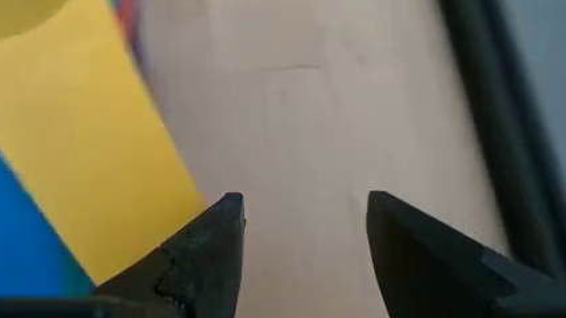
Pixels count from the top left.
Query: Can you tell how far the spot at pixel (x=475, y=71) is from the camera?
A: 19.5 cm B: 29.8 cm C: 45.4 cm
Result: A
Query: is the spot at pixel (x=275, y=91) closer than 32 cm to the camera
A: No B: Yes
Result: B
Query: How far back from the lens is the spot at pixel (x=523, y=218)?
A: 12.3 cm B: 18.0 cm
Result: B
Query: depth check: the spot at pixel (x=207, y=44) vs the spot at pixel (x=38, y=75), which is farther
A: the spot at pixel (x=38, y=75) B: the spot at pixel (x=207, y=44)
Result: B
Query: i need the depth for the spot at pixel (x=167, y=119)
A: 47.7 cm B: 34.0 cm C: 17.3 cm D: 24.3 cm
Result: C
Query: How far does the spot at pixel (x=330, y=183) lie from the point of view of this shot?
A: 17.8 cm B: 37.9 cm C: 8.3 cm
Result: A
